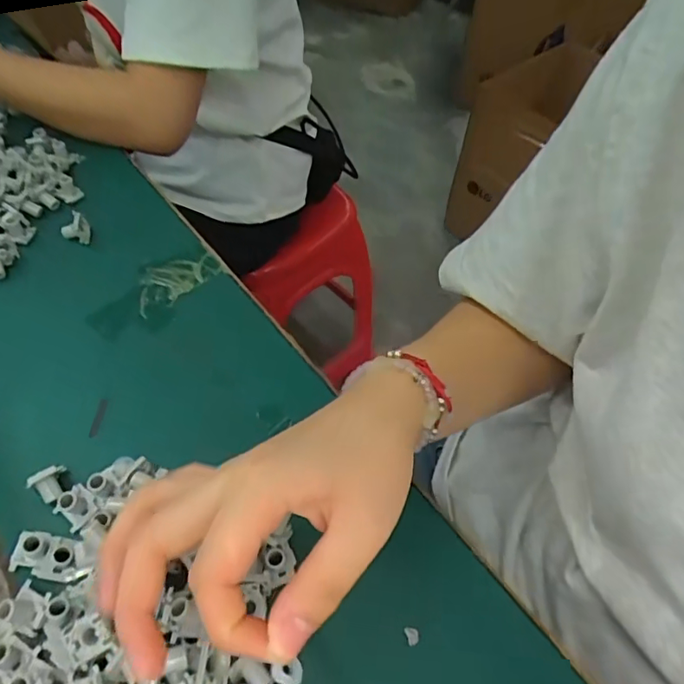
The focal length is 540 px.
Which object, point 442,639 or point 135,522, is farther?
point 442,639

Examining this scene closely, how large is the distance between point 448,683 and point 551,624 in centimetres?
13.7

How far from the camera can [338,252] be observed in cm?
95.2

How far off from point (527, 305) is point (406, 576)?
0.528ft

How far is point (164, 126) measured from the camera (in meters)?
0.49

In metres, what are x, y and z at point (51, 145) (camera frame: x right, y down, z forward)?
(-0.264, -0.179, 0.490)

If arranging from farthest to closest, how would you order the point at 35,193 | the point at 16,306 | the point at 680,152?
the point at 35,193 > the point at 16,306 > the point at 680,152

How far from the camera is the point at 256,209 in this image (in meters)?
0.72

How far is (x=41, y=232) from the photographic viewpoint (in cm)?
43.4

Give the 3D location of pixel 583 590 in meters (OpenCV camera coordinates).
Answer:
(0.153, 0.158, 0.342)

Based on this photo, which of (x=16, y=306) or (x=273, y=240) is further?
(x=273, y=240)

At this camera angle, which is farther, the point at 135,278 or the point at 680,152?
the point at 135,278

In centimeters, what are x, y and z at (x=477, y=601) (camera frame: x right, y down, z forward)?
(7.3, 14.0, 29.0)

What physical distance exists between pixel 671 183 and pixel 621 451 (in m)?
0.12

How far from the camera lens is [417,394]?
0.26 metres

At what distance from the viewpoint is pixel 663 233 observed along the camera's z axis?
20.1cm

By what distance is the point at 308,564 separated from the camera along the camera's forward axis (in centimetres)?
20.0

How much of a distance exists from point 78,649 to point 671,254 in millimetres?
296

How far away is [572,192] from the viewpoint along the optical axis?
9.63 inches

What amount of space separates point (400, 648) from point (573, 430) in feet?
0.54

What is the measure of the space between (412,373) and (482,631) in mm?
143

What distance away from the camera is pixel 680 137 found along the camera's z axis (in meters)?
0.19

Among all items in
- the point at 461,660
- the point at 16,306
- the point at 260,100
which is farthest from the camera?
the point at 260,100
